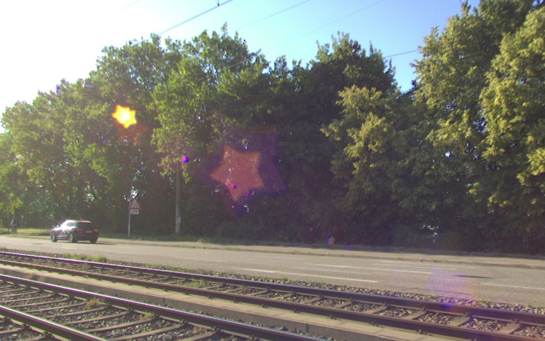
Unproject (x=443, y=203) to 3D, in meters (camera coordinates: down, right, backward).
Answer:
(1.54, 8.16, -22.36)

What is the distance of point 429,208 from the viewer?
2176 centimetres

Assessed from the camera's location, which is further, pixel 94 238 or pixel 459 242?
pixel 94 238

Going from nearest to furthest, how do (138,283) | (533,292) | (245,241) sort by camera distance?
(533,292)
(138,283)
(245,241)

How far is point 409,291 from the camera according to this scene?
1008cm

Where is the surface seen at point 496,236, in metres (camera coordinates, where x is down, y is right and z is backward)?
(2.85, 9.86, -20.54)

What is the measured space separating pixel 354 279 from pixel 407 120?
13.7 metres

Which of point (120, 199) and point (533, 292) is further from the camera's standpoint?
point (120, 199)

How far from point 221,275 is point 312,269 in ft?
12.8

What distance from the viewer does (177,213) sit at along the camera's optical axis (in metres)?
37.0

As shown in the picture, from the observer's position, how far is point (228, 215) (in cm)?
3561

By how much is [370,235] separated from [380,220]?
1247 millimetres

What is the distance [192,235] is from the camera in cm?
3767

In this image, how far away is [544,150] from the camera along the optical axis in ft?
62.8

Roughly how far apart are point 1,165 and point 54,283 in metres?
57.0

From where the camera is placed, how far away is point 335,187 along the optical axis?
27.8 meters

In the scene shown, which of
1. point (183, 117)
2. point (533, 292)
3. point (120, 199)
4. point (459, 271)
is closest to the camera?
point (533, 292)

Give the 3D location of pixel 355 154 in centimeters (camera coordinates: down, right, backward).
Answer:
(-75, 416, -2367)

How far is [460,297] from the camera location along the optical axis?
9065 millimetres

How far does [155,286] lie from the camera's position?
432 inches

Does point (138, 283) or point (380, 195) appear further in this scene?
point (380, 195)

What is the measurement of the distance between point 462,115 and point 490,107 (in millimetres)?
1892

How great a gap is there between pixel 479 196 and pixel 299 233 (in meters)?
11.8
